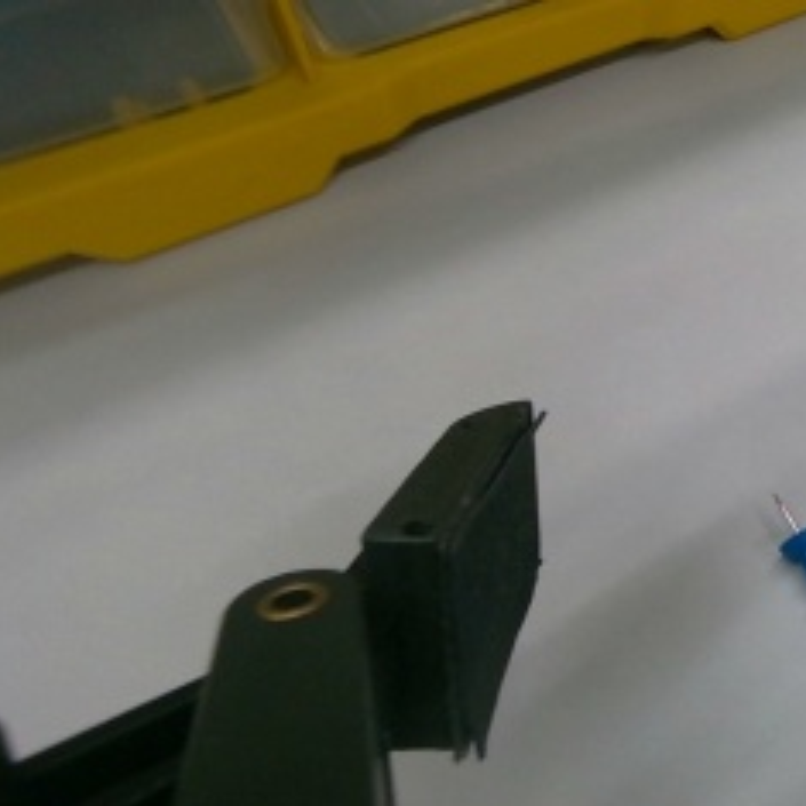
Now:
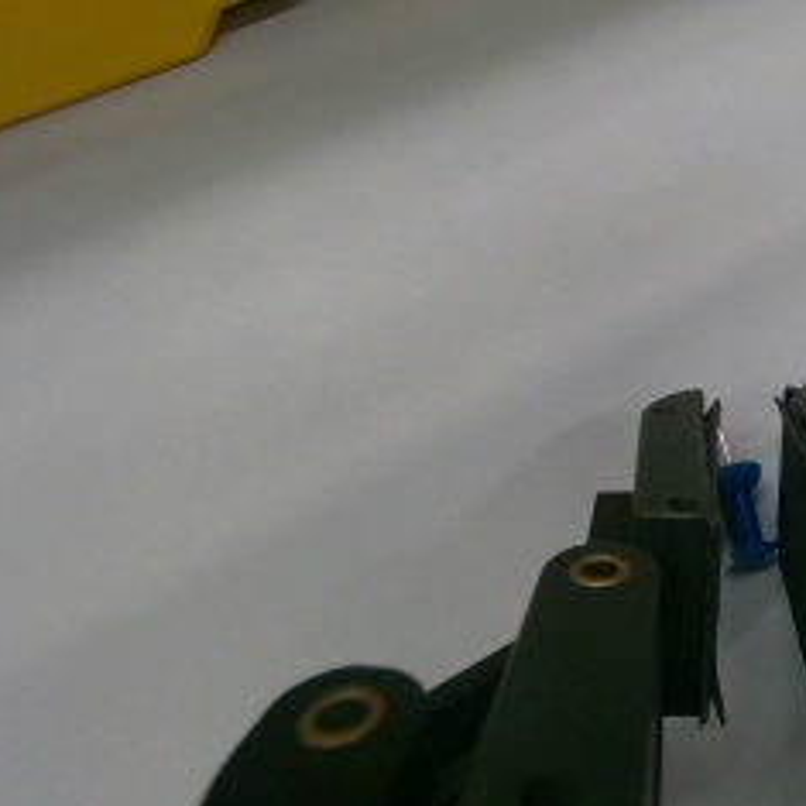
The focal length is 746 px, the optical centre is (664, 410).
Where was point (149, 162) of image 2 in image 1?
[282, 282]
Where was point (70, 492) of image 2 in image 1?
[251, 558]
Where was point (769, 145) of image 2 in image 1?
[794, 274]
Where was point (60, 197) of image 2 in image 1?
[209, 311]
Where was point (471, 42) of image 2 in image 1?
[544, 185]
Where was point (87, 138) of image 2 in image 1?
[227, 261]
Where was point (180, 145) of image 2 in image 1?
[307, 268]
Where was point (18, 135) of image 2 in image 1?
[168, 259]
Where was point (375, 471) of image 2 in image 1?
hidden
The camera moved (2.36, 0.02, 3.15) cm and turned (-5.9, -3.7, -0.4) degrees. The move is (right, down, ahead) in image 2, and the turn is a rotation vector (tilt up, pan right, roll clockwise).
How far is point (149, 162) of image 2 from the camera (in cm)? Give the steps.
Match in image 1: (282, 282)
Lens distortion: small
Without the rotation = (282, 282) rotated by (5.9, 3.7, 0.4) degrees = (334, 204)
Disparity in x = 334 − 149 = 185 px
Pixels from centre = 334 − 664 = -330 px
Depth = (focal length × move right − pixels from centre × move ahead) / disparity = (746 × 2.36 − (-330) × 3.15) / 185 = (1760.56 − (-1039.5)) / 185 = 2800.06 / 185 = 15.1 cm
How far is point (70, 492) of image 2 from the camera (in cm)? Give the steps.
Match in image 1: (251, 558)
Lens distortion: small
Without the rotation = (251, 558) rotated by (5.9, 3.7, 0.4) degrees = (317, 473)
Disparity in x = 317 − 70 = 247 px
Pixels from centre = 317 − 664 = -347 px
Depth = (focal length × move right − pixels from centre × move ahead) / disparity = (746 × 2.36 − (-347) × 3.15) / 247 = (1760.56 − (-1093.05)) / 247 = 2853.61 / 247 = 11.6 cm
